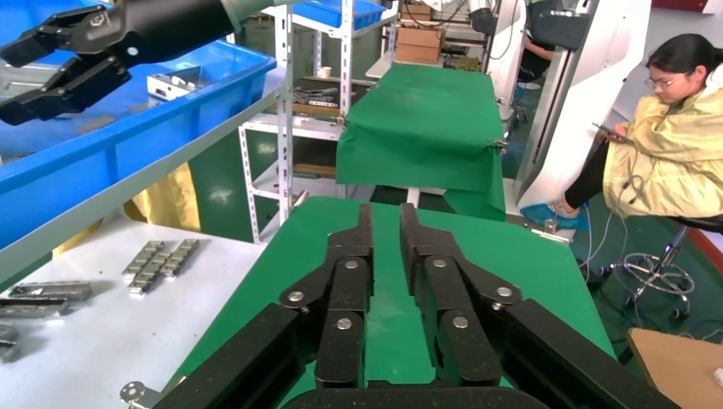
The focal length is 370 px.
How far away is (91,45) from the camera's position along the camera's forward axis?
1.010 ft

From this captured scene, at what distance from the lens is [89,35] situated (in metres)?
0.308
